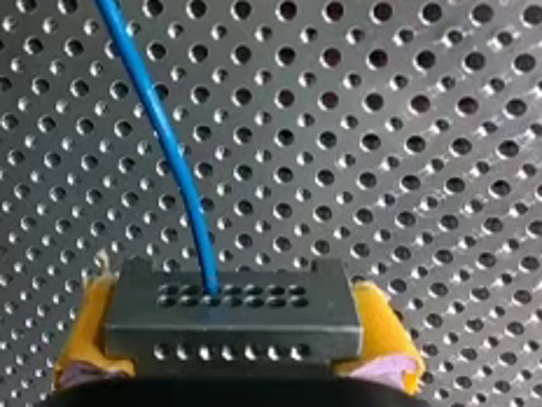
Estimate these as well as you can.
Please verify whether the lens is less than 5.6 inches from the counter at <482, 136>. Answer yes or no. No
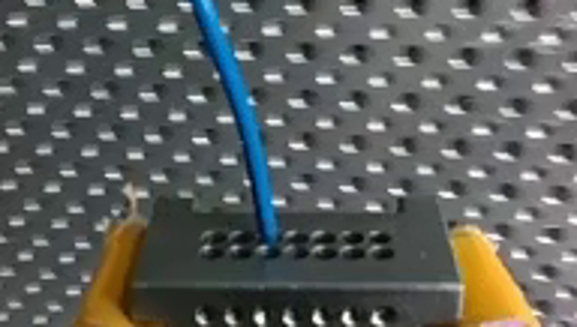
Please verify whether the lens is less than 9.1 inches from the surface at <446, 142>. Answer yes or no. No
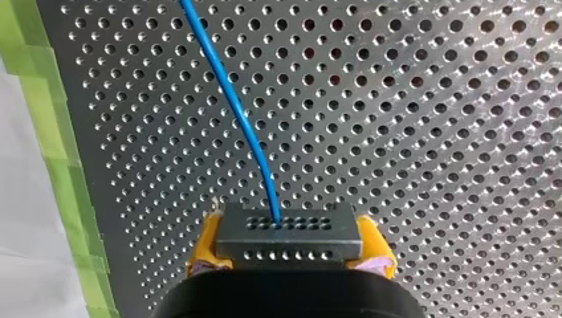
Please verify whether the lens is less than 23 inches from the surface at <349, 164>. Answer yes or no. Yes
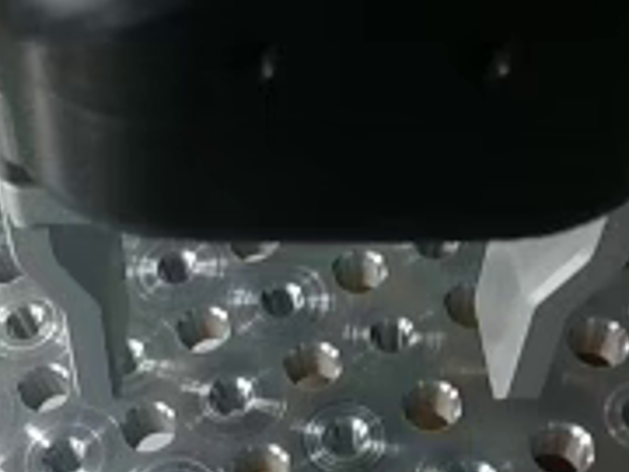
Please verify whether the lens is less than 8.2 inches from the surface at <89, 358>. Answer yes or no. Yes
